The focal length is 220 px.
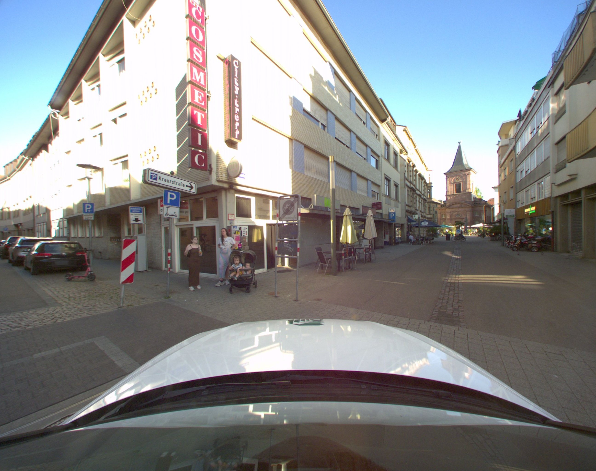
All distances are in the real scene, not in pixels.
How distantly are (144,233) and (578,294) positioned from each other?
14.6 meters

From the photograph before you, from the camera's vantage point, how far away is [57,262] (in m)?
9.73

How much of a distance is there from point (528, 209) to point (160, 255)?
29299 mm

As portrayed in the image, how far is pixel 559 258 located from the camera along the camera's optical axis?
12.2 meters

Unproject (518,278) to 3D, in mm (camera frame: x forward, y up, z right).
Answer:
(7419, -1443, 7200)

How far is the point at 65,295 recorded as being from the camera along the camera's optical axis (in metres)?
6.12

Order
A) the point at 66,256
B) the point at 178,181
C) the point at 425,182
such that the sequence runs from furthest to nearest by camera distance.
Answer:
the point at 425,182 → the point at 66,256 → the point at 178,181

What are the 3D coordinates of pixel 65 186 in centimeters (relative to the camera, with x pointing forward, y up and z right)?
(1874, 398, -1986)

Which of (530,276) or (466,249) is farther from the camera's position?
(466,249)

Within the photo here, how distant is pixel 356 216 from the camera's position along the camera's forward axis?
46.1 ft

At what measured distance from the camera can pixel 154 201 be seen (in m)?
9.95

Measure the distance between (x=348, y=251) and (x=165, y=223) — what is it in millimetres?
8823

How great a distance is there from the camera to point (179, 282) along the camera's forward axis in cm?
757

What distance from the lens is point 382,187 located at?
21.9 m

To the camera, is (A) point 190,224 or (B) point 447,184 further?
(B) point 447,184

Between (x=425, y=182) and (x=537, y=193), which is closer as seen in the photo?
(x=537, y=193)

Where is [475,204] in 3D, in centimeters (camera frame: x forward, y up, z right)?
(7168, 940, 5561)

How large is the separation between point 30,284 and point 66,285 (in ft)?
3.95

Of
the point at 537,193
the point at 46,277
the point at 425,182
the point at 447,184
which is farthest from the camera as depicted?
the point at 447,184

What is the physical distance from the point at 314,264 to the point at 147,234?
807 cm

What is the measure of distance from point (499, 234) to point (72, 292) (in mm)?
40585

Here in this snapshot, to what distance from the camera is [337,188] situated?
1364 centimetres

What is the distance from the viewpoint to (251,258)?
22.0ft
